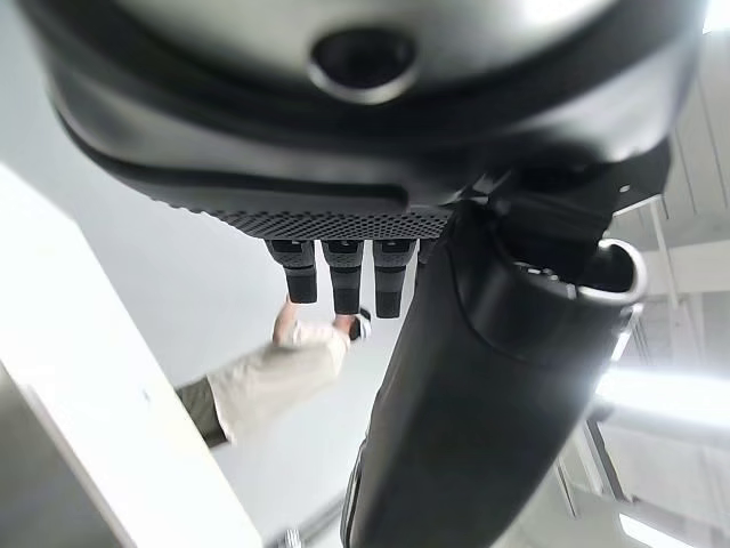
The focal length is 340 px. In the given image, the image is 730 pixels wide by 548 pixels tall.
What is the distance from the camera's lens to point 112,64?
48 millimetres

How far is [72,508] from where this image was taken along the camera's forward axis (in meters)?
0.21

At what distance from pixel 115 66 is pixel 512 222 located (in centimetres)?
6.4

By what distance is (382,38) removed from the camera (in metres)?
0.05

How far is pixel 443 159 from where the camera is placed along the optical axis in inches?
2.24

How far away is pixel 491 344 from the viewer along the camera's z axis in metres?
0.07

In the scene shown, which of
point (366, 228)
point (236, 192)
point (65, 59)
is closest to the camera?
point (65, 59)

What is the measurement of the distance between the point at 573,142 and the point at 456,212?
0.83 inches

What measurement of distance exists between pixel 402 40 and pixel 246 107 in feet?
0.08

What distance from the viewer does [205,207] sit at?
7.3 cm

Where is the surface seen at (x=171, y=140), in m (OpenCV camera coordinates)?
(-0.035, -0.024, 0.057)

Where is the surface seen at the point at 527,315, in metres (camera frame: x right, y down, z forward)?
(0.026, 0.005, 0.061)

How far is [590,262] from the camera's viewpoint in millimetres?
61

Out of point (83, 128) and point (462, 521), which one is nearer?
point (83, 128)

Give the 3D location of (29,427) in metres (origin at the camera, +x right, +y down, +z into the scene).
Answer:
(-0.220, 0.088, 0.214)

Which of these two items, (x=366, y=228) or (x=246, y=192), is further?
(x=366, y=228)

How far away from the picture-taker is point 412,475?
8.2 centimetres

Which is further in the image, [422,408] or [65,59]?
[422,408]

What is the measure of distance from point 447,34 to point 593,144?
0.091 ft

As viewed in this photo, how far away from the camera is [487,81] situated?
0.163 ft

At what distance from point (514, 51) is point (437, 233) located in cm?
4.6

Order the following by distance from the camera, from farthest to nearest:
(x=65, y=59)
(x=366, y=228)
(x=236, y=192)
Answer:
(x=366, y=228) → (x=236, y=192) → (x=65, y=59)

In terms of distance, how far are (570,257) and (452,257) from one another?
0.067ft
